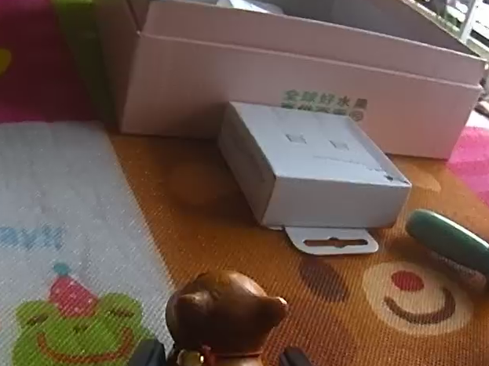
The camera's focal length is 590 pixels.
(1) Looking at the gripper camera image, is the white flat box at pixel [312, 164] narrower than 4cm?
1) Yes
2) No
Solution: 2
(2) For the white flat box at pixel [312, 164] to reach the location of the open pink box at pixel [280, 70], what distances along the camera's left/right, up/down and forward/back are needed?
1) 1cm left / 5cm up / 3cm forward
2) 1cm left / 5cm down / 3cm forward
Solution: 1
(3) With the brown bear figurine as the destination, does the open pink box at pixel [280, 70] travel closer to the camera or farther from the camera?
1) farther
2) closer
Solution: 2
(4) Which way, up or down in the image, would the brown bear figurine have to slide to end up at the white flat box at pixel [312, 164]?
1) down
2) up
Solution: 2
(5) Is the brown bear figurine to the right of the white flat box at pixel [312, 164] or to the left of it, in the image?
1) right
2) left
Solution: 2
